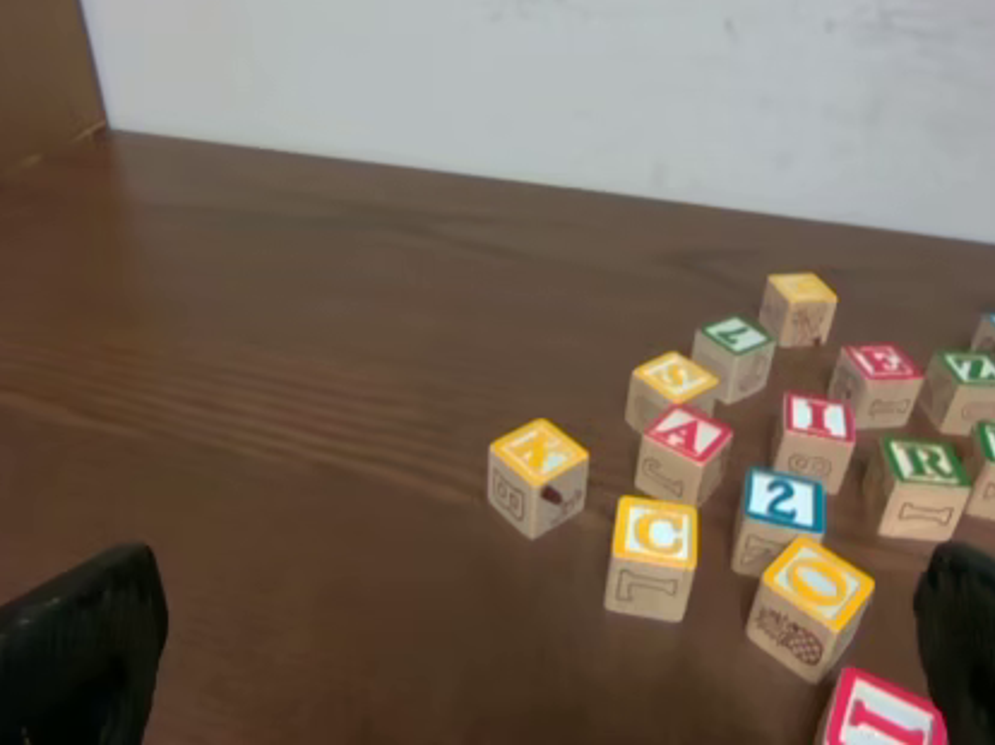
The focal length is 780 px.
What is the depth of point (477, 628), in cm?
27.7
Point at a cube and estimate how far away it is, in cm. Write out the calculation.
Pixel: (654, 561)
Edges: (644, 615), (661, 504)
Size in the image = √((661 - 644)² + (615 - 504)²) = 112 px
Physical size ≈ 4.0 cm
Depth = focal length × physical size / size in the image = 780 × 4.0 / 112 = 27.9 cm
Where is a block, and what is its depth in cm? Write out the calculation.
Pixel: (537, 457)
Edges: (501, 439), (574, 512)
Size in the image = √((574 - 501)² + (512 - 439)²) = 103 px
Physical size ≈ 4.2 cm
Depth = focal length × physical size / size in the image = 780 × 4.2 / 103 = 31.8 cm
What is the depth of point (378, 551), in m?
0.304
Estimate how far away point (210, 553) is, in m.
0.299
